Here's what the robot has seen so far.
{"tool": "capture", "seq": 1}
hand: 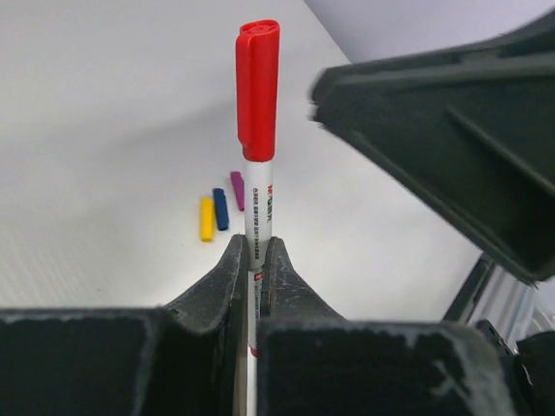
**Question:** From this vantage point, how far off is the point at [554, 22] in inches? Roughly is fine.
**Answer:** 5 inches

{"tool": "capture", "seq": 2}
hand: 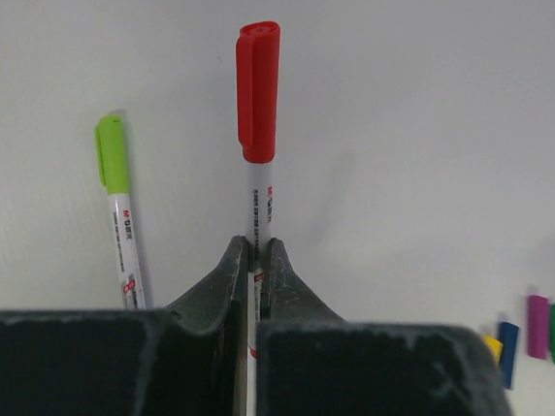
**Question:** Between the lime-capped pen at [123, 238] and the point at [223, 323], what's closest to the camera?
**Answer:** the point at [223, 323]

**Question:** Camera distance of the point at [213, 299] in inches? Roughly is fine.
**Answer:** 3 inches

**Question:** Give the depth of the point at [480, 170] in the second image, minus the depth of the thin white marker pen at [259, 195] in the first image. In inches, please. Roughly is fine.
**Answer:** 5 inches

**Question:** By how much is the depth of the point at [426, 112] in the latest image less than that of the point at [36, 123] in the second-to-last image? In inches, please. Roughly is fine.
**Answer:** 2 inches

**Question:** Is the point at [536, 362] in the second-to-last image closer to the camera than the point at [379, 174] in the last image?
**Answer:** no

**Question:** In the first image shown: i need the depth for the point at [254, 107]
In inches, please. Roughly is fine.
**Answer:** 4 inches

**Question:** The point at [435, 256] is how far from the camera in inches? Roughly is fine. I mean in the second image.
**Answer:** 10 inches

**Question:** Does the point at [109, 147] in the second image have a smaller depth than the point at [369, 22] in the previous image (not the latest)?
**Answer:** yes

